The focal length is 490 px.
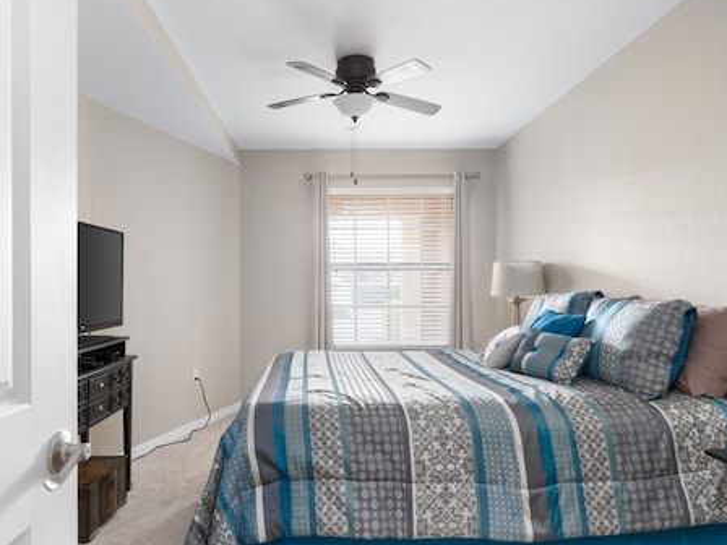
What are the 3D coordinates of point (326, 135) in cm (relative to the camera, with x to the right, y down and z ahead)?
(-35, -126, 460)

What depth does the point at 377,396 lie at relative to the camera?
2044 mm

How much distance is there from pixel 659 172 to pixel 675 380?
3.76ft

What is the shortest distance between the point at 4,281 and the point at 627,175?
3.18m

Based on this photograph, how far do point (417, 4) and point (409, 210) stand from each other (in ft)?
8.98

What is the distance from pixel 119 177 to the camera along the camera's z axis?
335 centimetres

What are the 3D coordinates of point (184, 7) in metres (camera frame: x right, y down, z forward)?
(-0.91, -1.33, 2.46)

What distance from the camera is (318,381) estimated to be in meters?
2.33

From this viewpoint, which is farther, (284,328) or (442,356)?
(284,328)

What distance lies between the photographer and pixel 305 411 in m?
1.88

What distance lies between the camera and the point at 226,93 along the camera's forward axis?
3.53m

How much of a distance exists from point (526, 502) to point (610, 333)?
0.99m

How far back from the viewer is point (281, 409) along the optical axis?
73.8 inches

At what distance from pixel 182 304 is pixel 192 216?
78 centimetres

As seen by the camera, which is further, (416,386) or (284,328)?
(284,328)

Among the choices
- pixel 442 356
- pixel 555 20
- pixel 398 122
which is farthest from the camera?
pixel 398 122

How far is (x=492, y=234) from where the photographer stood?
519 cm

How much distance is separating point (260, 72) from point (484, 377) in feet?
7.69

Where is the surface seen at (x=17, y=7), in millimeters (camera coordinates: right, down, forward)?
(-501, -382, 689)

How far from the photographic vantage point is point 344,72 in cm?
303

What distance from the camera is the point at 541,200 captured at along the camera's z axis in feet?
13.7

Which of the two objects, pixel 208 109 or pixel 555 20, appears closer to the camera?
pixel 555 20

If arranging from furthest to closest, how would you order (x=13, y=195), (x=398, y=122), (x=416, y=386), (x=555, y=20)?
1. (x=398, y=122)
2. (x=555, y=20)
3. (x=416, y=386)
4. (x=13, y=195)
